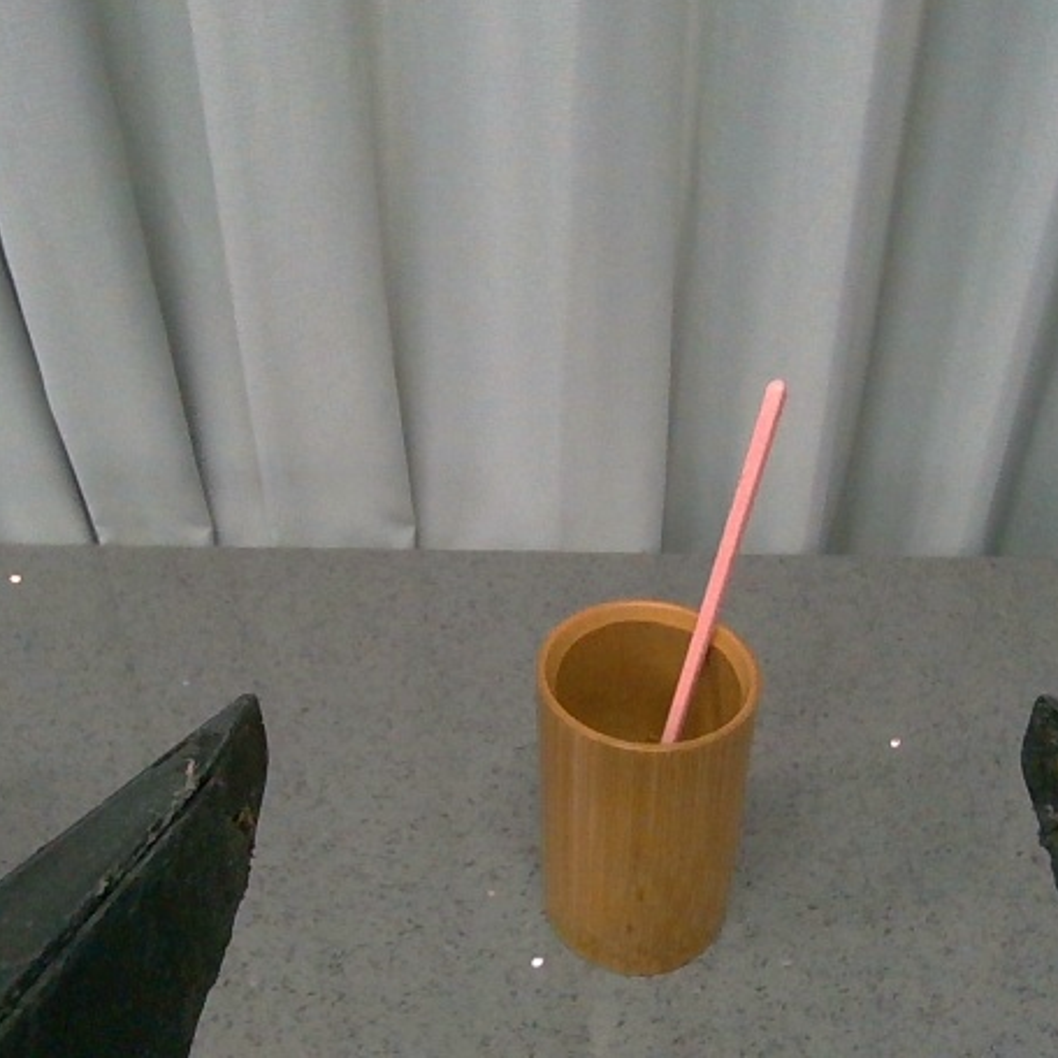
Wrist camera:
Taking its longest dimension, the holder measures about 14.8 centimetres.
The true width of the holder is 7.3 centimetres.
